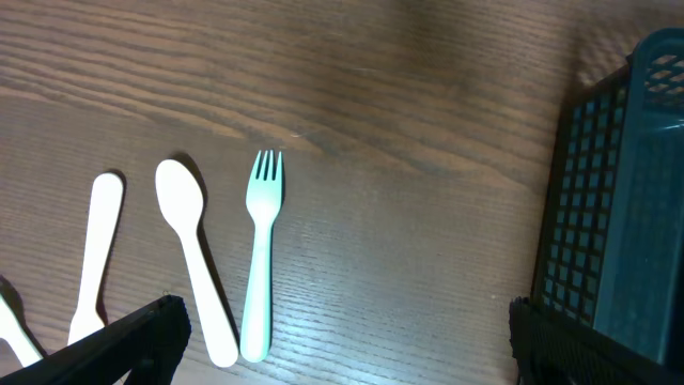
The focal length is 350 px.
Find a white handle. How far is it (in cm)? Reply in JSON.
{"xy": [254, 342], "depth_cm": 26.0}
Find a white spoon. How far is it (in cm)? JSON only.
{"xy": [179, 193], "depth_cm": 25.9}
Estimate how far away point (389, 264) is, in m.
0.265
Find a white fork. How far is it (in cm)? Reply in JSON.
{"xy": [264, 187], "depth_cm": 25.6}
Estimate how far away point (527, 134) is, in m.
0.264
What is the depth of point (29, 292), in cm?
26.9
